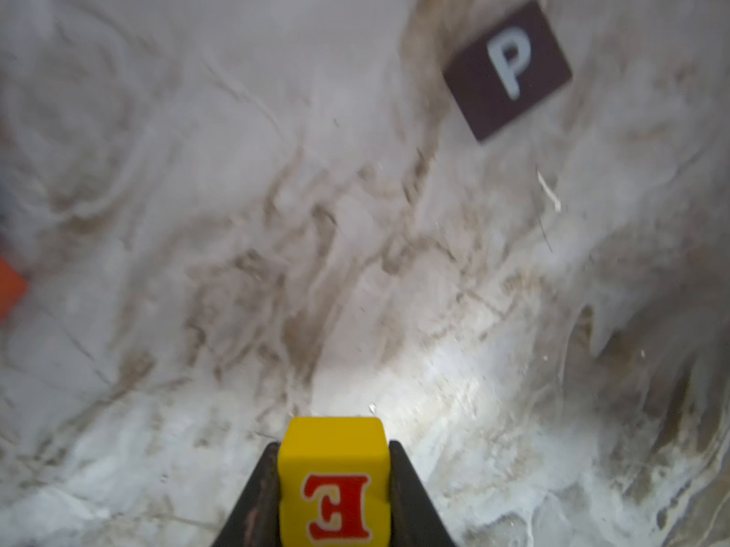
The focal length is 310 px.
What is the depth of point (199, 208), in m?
0.127
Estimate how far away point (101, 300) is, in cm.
13.3
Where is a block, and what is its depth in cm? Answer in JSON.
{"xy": [332, 458], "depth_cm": 8.2}
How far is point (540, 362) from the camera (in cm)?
13.2
